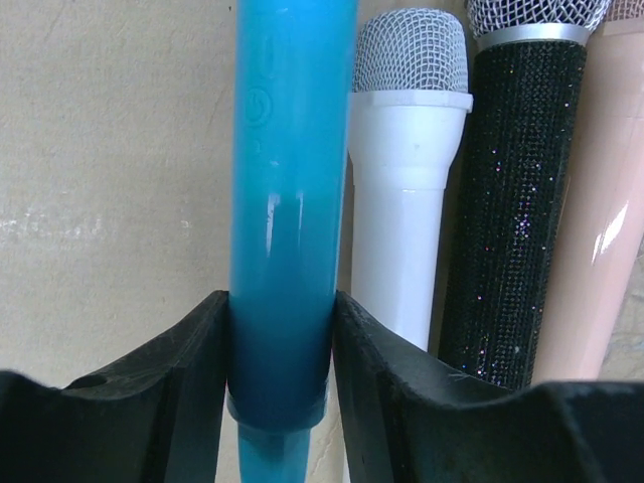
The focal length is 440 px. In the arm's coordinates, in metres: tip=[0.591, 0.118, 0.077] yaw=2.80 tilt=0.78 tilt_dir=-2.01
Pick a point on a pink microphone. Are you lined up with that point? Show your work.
Pink microphone: pixel (641, 86)
Where the gripper would land if lowered straight down: (278, 324)
Error right in the picture ≈ 0.138 m
Error up in the picture ≈ 0.086 m
Picture right, in the arm's axes = (cos(yaw), sin(yaw)) = (cos(2.80), sin(2.80)) = (-0.942, 0.335)
Picture up, in the arm's axes = (-sin(yaw), cos(yaw)) = (-0.335, -0.942)
Move = error right × picture right + error up × picture up = 0.138 × (-0.942, 0.335) + 0.086 × (-0.335, -0.942) = (-0.159, -0.035) m
Goal = tip + move = (0.591, 0.118) + (-0.159, -0.035) = (0.432, 0.083) m
Distance to move = √((-0.159)² + (-0.035)²) = 0.163 m
Lined up (within 0.02 m)? 0.163 ≥ 0.02, so no
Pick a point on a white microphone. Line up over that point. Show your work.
White microphone: pixel (410, 98)
Where the gripper would land if lowered straight down: (278, 324)
Error right in the picture ≈ 0.047 m
Error up in the picture ≈ 0.078 m
Picture right, in the arm's axes = (cos(yaw), sin(yaw)) = (cos(2.80), sin(2.80)) = (-0.942, 0.335)
Picture up, in the arm's axes = (-sin(yaw), cos(yaw)) = (-0.335, -0.942)
Move = error right × picture right + error up × picture up = 0.047 × (-0.942, 0.335) + 0.078 × (-0.335, -0.942) = (-0.070, -0.058) m
Goal = tip + move = (0.591, 0.118) + (-0.070, -0.058) = (0.521, 0.060) m
Distance to move = √((-0.070)² + (-0.058)²) = 0.091 m
Lined up before the move (within 0.02 m)? 0.091 ≥ 0.02, so no
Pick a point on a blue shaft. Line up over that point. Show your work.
Blue shaft: pixel (295, 32)
Where the gripper would land if lowered straight down: (278, 324)
Error right in the picture ≈ 0.000 m
Error up in the picture ≈ 0.080 m
Picture right, in the arm's axes = (cos(yaw), sin(yaw)) = (cos(2.80), sin(2.80)) = (-0.942, 0.335)
Picture up, in the arm's axes = (-sin(yaw), cos(yaw)) = (-0.335, -0.942)
Move = error right × picture right + error up × picture up = 0.000 × (-0.942, 0.335) + 0.080 × (-0.335, -0.942) = (-0.027, -0.075) m
Goal = tip + move = (0.591, 0.118) + (-0.027, -0.075) = (0.564, 0.043) m
Distance to move = √((-0.027)² + (-0.075)²) = 0.080 m
Lined up before the move (within 0.02 m)? 0.080 ≥ 0.02, so no
